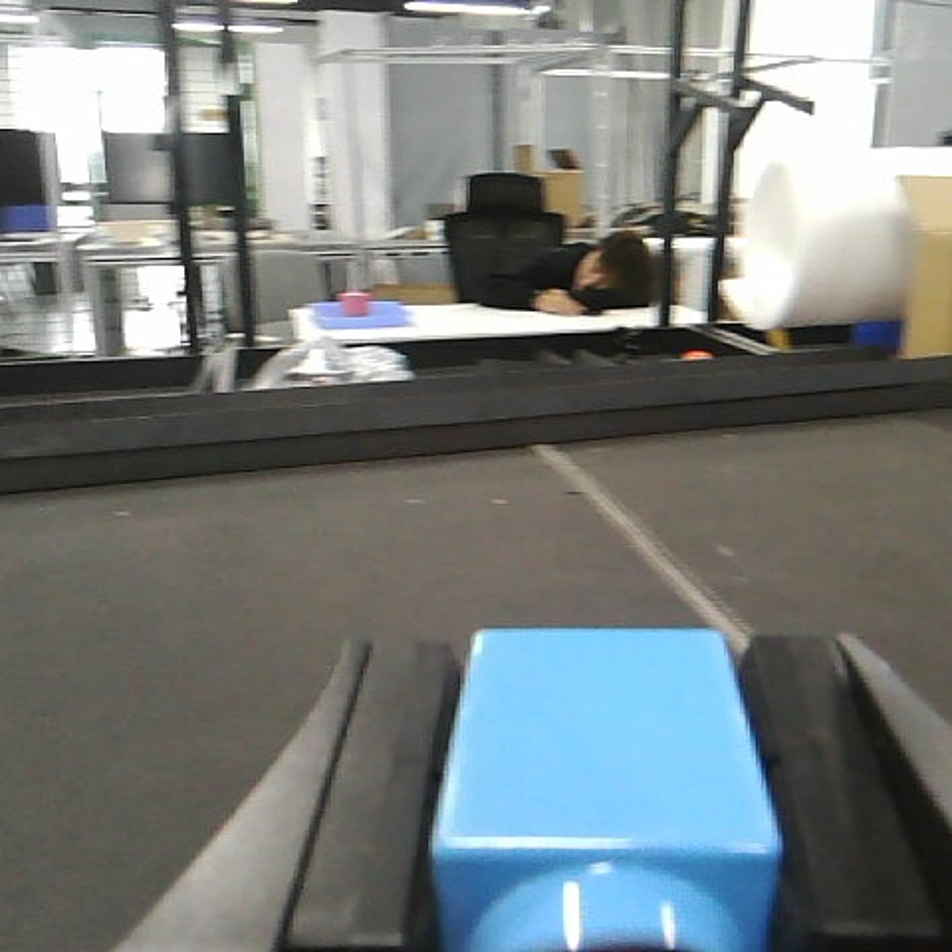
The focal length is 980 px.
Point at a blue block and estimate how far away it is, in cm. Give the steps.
Location: (605, 818)
Opposite edges: (441, 790), (766, 790)
Span in pixels = 766 − 441 = 325 px
Actual span ≈ 2.8 cm
Distance from the camera = focal length × actual span / span in pixels = 980 × 2.8 / 325 = 8.4 cm
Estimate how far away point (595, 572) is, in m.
0.892
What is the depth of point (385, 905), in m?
0.076
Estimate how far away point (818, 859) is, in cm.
8.2
